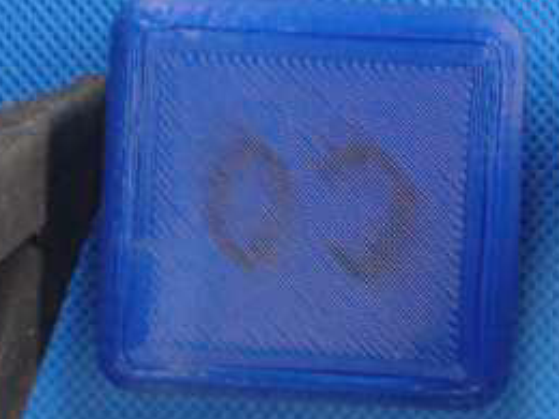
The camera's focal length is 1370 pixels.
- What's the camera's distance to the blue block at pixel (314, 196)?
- 142 mm
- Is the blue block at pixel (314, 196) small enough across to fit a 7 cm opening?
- Yes
